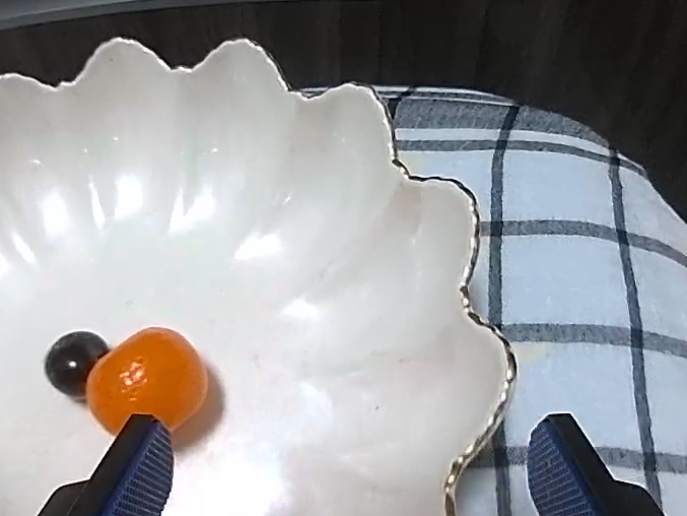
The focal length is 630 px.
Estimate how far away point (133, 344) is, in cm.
20.3
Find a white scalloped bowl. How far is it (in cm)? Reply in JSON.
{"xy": [220, 206], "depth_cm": 27.5}
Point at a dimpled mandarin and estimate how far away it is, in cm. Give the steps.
Pixel: (152, 376)
Endpoints: (114, 346), (180, 426)
Size in pixels = √((180 − 114)² + (426 − 346)²) = 104 px
Physical size ≈ 3.6 cm
Distance from the camera = focal length × physical size / size in pixels = 630 × 3.6 / 104 = 21.8 cm
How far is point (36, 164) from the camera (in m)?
0.27
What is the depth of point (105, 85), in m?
0.27
